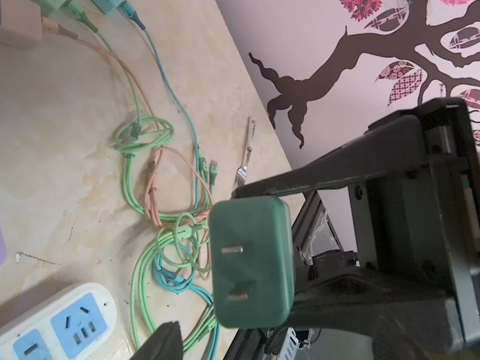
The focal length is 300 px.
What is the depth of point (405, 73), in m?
0.643
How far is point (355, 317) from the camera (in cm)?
11.6
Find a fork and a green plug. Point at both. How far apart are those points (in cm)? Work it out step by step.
Fork: at (251, 123), depth ≈ 61.4 cm
Green plug: at (248, 222), depth ≈ 10.3 cm
Offset in the image plane ≈ 10.6 cm
Depth offset = 61.4 - 10.3 = 51.1 cm
Total distance = √(offset in the image plane² + depth offset²) = √(10.6² + 51.1²) = 52.2 cm
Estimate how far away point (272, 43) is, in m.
0.717
